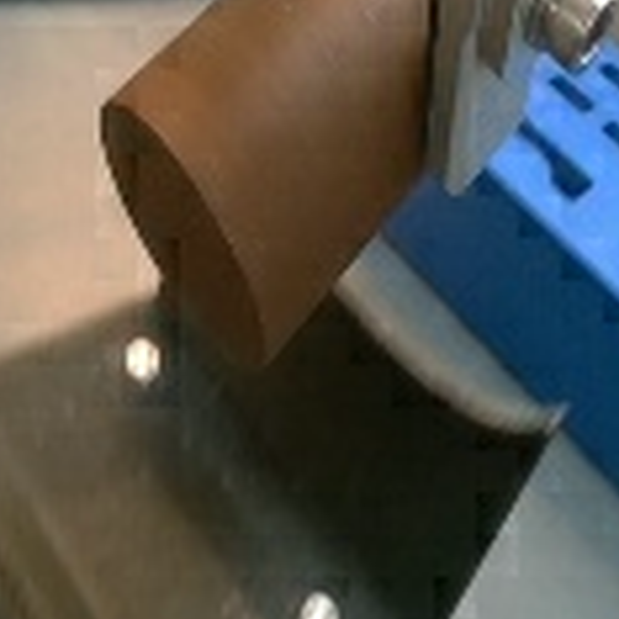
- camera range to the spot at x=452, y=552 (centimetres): 21.7
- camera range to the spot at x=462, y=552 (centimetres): 21.5
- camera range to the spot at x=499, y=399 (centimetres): 32.5
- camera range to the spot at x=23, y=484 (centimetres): 21.3
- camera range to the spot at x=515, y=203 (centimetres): 31.8
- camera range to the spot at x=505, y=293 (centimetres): 33.0
